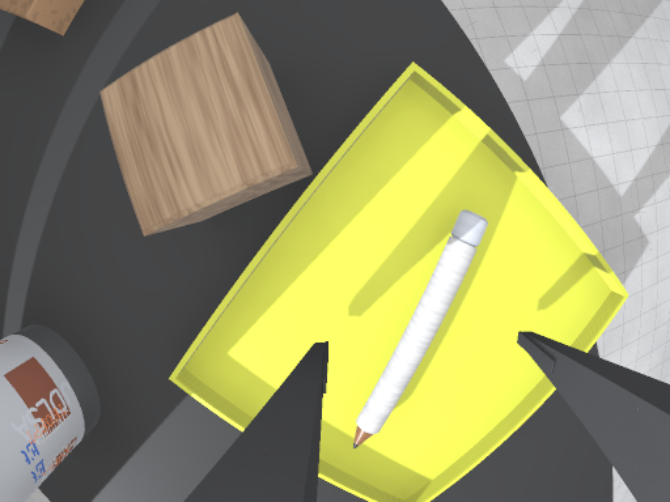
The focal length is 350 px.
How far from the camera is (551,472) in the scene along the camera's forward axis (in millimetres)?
136

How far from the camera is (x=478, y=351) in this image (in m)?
0.119

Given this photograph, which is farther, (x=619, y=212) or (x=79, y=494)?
(x=79, y=494)

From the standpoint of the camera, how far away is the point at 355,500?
13.8 cm

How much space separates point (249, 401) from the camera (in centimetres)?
12.5

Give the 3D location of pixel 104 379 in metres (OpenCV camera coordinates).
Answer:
(-0.108, 0.060, 0.130)

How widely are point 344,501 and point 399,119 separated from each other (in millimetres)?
168

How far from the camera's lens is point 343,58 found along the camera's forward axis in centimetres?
10.5

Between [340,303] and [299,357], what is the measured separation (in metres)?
0.026

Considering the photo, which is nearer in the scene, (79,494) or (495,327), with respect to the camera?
(495,327)

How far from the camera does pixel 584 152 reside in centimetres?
10.8

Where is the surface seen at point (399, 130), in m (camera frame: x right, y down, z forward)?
(0.021, -0.039, 0.106)

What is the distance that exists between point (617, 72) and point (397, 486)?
210mm

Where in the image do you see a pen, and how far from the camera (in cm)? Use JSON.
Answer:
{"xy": [423, 323], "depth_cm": 10.8}

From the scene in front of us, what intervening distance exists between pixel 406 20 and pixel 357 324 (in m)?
0.109

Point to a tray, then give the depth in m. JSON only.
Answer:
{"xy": [380, 281], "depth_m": 0.115}

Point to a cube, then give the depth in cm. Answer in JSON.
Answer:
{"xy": [202, 128], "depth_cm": 7.0}

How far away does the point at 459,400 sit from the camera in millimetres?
123

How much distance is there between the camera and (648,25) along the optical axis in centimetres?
9.4
